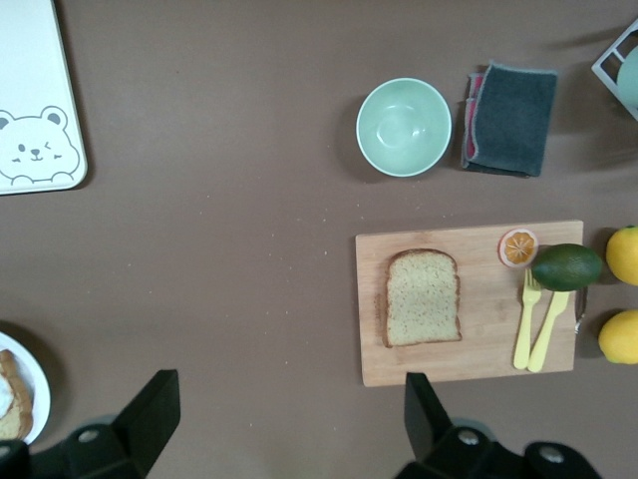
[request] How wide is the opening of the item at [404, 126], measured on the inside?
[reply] 109 millimeters
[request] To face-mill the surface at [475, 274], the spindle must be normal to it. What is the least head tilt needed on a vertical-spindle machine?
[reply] 1°
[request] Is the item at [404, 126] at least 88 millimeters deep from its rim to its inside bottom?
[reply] No
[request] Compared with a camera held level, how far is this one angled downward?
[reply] 79°
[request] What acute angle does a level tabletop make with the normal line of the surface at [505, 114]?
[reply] 86°
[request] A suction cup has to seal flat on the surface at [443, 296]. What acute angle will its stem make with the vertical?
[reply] 4°
